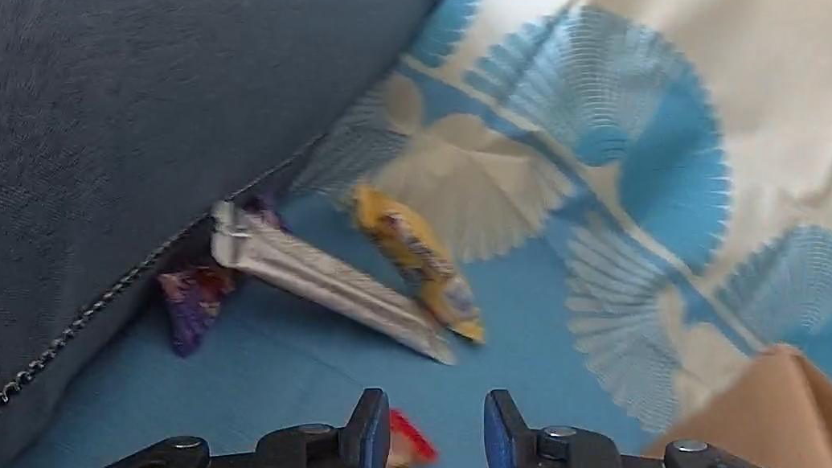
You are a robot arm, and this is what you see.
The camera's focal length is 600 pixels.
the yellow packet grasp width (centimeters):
3.0
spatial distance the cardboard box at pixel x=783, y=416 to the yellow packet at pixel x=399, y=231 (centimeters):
23.2
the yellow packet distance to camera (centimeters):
32.7
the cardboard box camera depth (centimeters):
26.9
